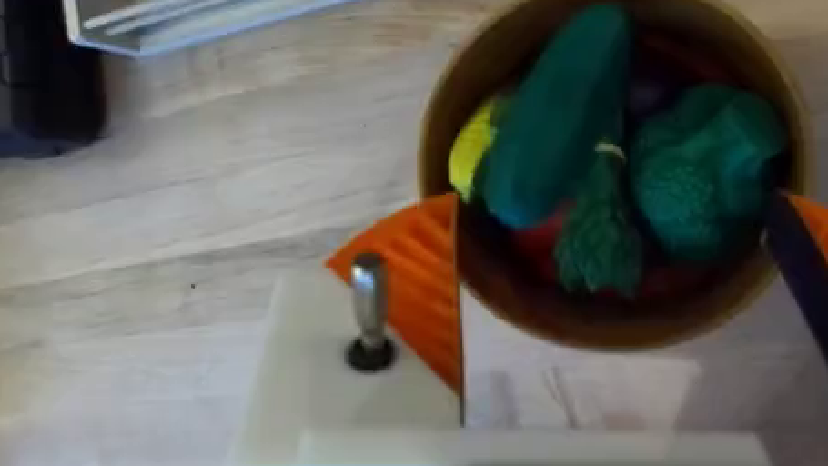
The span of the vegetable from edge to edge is 3.6 cm.
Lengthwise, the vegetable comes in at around 8.9 cm.
